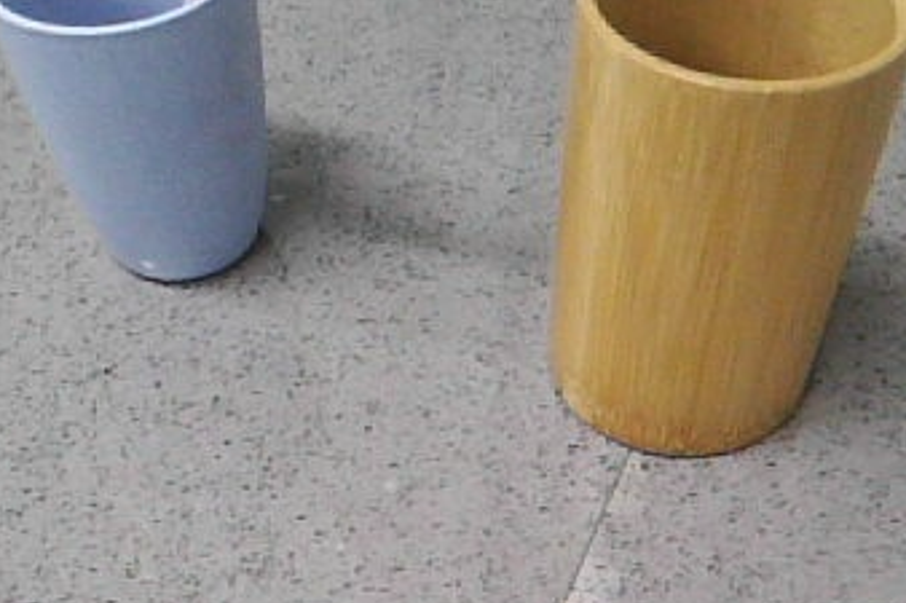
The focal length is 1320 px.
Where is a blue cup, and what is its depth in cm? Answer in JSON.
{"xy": [138, 81], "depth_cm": 36.9}
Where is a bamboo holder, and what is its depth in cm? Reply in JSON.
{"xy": [746, 28], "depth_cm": 35.7}
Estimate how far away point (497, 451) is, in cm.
40.0
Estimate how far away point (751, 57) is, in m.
0.362
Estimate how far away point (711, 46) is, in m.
0.362
